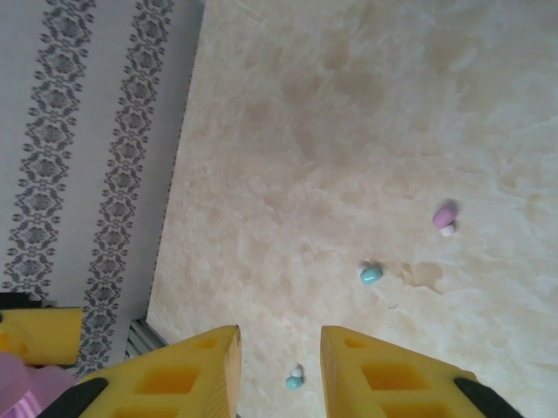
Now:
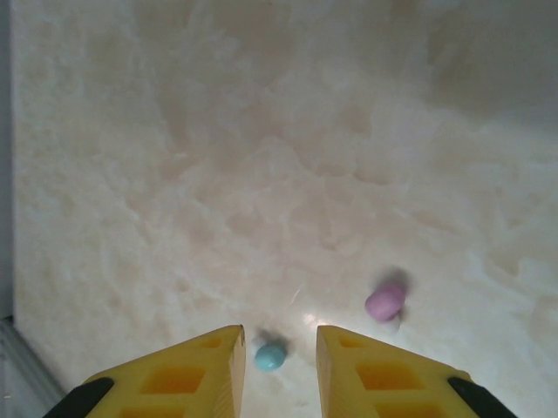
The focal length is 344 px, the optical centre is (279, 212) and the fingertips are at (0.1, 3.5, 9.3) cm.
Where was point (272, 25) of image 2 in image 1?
[371, 85]
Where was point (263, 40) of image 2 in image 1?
[365, 93]
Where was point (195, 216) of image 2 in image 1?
[317, 199]
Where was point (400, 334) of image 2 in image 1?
[454, 238]
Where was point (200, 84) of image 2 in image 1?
[324, 120]
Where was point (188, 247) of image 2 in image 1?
[311, 220]
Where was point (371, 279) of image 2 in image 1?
[435, 209]
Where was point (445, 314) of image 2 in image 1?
[480, 219]
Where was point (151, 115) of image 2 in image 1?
[288, 143]
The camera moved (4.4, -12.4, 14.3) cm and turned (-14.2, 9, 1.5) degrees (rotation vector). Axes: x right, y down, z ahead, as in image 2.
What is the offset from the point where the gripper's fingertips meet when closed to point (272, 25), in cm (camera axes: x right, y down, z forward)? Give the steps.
Same point in image 1: (371, 85)
Lens distortion: small
Without the rotation = (371, 85) rotated by (14.2, -9, -1.5) degrees = (318, -20)
Parallax in x = 318 − 272 = 46 px
Pixels from centre = 318 − 279 = 39 px
Depth = (focal length × move right − pixels from centre × move ahead) / parallax = (344 × 4.4 − 39 × 14.3) / 46 = (1513.6 − 557.7) / 46 = 955.9 / 46 = 20.8 cm
Right of the camera = (x − centre x) × depth / focal length = (272 − 279) × 20.8 / 344 = -0.4 cm
Down from the camera = (y − centre y) × depth / focal length = (25 − 212) × 20.8 / 344 = -11.3 cm
Offset = (right, down, depth) − fingertips = (-0.4, -11.3, 20.8) − (0.1, 3.5, 9.3) = (-0.5, -14.8, 11.5) cm
Is that point where the fingertips would close? no
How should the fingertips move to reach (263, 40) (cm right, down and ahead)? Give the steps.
Same point in image 1: (365, 93)
Lens distortion: small
Without the rotation = (365, 93) rotated by (14.2, -9, -1.5) degrees = (312, -11)
Parallax in y = -11 − 40 = -51 px
Pixels from centre = -11 − 212 = -223 px
Depth = (focal length × move down − pixels from centre × move ahead) / parallax = (344 × (-12.4) − (-223) × 14.3) / (-51) = (-4265.6 − (-3188.9)) / (-51) = -1076.7 / (-51) = 21.1 cm
Right of the camera = (x − centre x) × depth / focal length = (263 − 279) × 21.1 / 344 = -1.0 cm
Down from the camera = (y − centre y) × depth / focal length = (40 − 212) × 21.1 / 344 = -10.6 cm
Offset = (right, down, depth) − fingertips = (-1.0, -10.6, 21.1) − (0.1, 3.5, 9.3) = (-1.1, -14.1, 11.8) cm
Is that point where the fingertips would close? no
